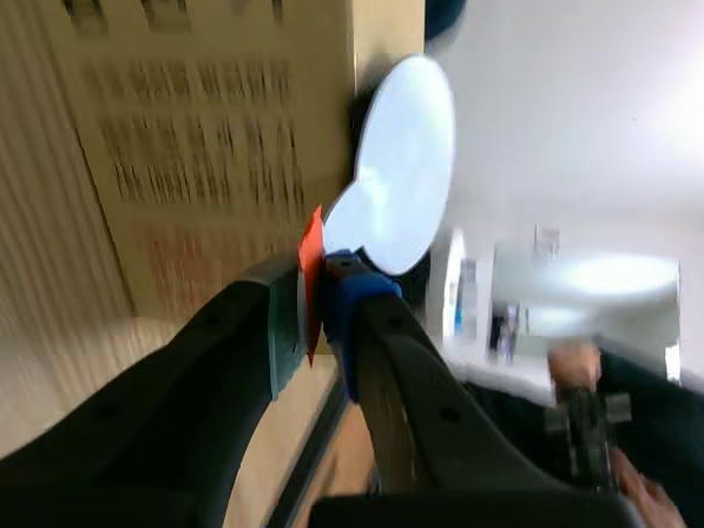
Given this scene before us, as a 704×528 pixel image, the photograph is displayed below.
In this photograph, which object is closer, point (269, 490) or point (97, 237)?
point (97, 237)

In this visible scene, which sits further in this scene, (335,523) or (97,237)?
(97,237)

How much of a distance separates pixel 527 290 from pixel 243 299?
8.734 ft

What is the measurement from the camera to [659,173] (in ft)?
5.910

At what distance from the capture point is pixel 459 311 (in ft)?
8.140

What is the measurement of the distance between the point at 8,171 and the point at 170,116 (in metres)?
0.054

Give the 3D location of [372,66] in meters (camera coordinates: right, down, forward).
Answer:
(0.006, -0.057, 0.131)

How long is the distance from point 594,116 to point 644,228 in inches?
37.28

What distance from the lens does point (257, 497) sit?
33.3 centimetres

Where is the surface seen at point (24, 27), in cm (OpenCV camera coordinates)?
(-10.0, -7.2, 14.0)

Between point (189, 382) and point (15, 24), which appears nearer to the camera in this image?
point (189, 382)

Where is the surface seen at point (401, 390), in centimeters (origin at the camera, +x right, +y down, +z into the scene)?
(0.8, 2.0, 7.1)

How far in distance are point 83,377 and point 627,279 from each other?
2.620 m

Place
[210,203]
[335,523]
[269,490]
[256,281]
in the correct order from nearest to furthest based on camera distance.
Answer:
[335,523]
[256,281]
[210,203]
[269,490]

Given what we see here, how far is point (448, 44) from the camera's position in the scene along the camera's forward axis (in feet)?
4.590

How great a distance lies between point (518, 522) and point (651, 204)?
95.94 inches

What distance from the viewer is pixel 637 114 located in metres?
1.512

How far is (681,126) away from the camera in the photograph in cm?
151.3

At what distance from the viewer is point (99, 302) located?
0.184 m

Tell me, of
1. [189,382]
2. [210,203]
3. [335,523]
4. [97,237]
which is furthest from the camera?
[97,237]

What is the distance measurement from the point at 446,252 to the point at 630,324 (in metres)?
1.133

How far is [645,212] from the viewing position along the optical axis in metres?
2.133

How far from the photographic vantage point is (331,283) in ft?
0.376
